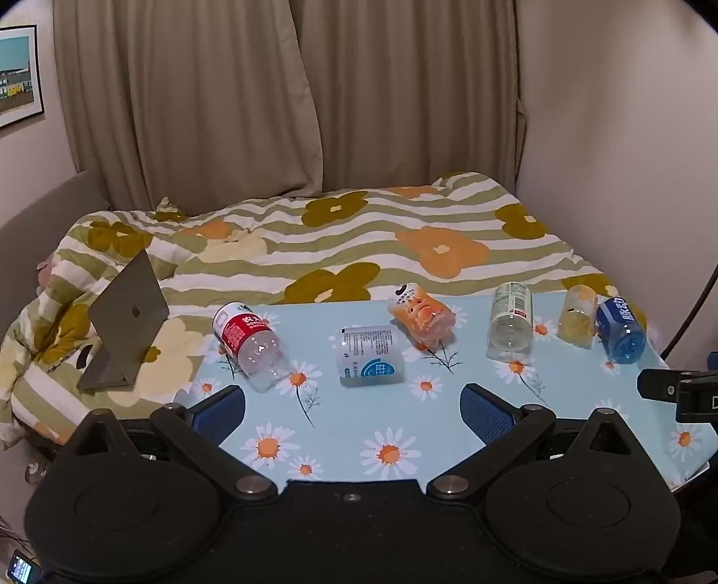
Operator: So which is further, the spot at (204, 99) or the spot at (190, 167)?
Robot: the spot at (190, 167)
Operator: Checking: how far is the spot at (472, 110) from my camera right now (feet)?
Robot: about 4.2ft
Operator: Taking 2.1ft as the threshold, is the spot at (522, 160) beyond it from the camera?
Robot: yes
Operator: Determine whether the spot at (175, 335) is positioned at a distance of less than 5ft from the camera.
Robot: yes
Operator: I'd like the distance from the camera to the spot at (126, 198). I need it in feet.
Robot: about 4.5ft
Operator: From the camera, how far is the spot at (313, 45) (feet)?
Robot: about 3.4ft
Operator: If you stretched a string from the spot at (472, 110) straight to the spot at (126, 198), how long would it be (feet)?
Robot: about 5.8ft
